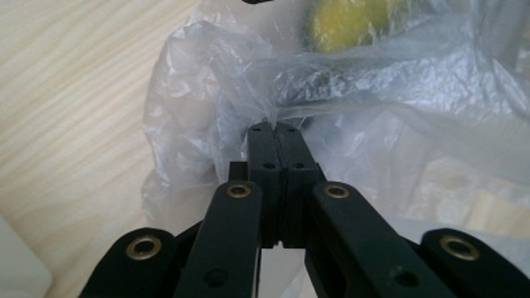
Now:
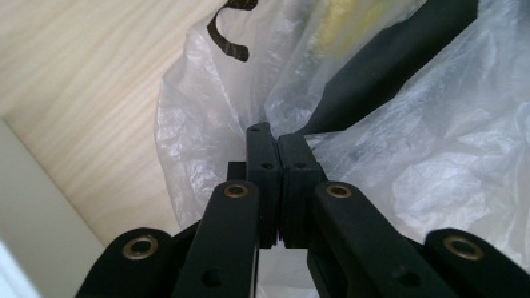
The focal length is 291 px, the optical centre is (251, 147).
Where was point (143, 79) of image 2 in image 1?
[88, 72]
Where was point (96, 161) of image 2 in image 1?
[25, 152]
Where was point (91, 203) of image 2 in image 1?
[14, 199]
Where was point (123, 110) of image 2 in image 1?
[62, 101]
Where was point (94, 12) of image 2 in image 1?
[35, 0]
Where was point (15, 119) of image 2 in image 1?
out of view
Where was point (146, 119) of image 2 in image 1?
[88, 112]
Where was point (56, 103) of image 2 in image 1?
out of view
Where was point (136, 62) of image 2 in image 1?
[81, 54]
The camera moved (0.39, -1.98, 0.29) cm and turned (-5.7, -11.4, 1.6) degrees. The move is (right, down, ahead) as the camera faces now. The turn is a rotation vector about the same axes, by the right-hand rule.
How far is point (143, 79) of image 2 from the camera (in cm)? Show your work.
Same point in image 1: (88, 72)
Lens distortion: small
With the camera's turn undone = (88, 72) rotated by (5.7, 11.4, -1.6) degrees = (152, 52)
Parallax in y = 52 − 79 = -27 px
Pixels from centre = 52 − 147 = -95 px
Depth = (focal length × move down − pixels from centre × move ahead) ÷ parallax = (291 × (-1.98) − (-95) × 0.29) ÷ (-27) = (-576.18 − (-27.55)) ÷ (-27) = -548.63 ÷ (-27) = 20.3 cm
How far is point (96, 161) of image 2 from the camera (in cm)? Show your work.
Same point in image 1: (25, 152)
Lens distortion: small
With the camera's turn undone = (25, 152) rotated by (5.7, 11.4, -1.6) degrees = (106, 129)
Parallax in y = 129 − 161 = -32 px
Pixels from centre = 129 − 147 = -18 px
Depth = (focal length × move down − pixels from centre × move ahead) ÷ parallax = (291 × (-1.98) − (-18) × 0.29) ÷ (-32) = (-576.18 − (-5.22)) ÷ (-32) = -570.96 ÷ (-32) = 17.8 cm
